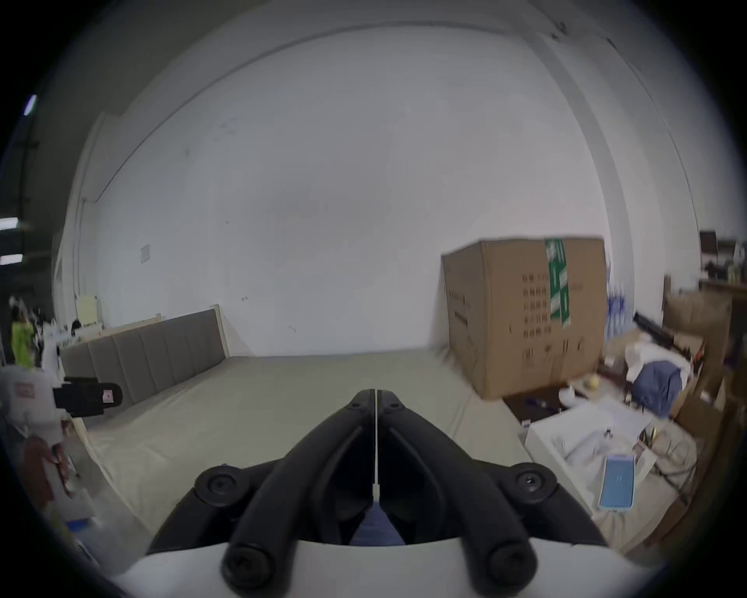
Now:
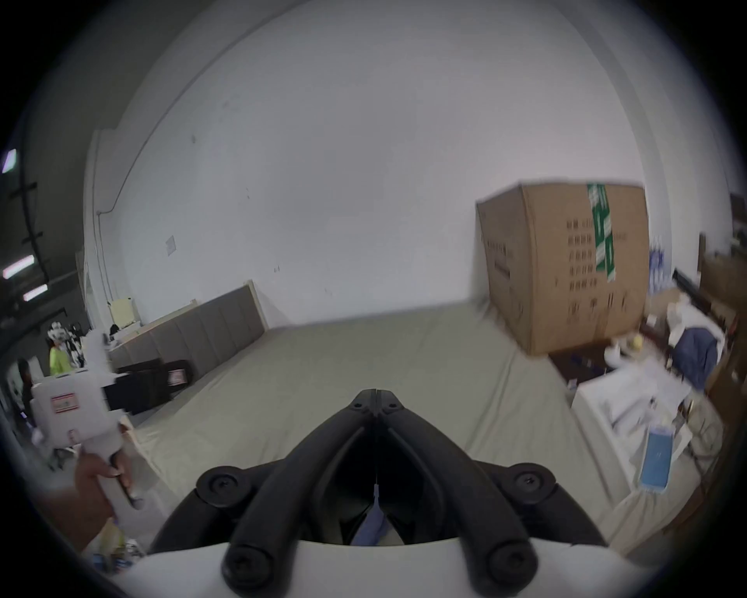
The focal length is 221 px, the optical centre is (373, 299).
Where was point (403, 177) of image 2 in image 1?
[376, 225]
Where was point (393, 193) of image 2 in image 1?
[366, 239]
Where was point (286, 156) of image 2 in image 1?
[271, 188]
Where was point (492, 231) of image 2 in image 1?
[454, 283]
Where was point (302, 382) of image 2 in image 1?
[259, 413]
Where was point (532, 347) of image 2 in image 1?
[486, 391]
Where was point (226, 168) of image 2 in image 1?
[213, 188]
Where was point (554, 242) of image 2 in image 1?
[509, 294]
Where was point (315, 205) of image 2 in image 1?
[290, 241]
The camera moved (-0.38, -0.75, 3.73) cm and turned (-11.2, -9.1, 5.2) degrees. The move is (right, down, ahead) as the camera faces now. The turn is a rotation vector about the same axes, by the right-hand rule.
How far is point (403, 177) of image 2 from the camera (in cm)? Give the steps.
Same point in image 1: (376, 225)
Lens distortion: too large to triangulate
Estimated depth ≈ 103.6 cm
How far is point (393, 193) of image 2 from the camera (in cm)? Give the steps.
Same point in image 1: (366, 239)
Lens distortion: too large to triangulate
Estimated depth ≈ 107.5 cm
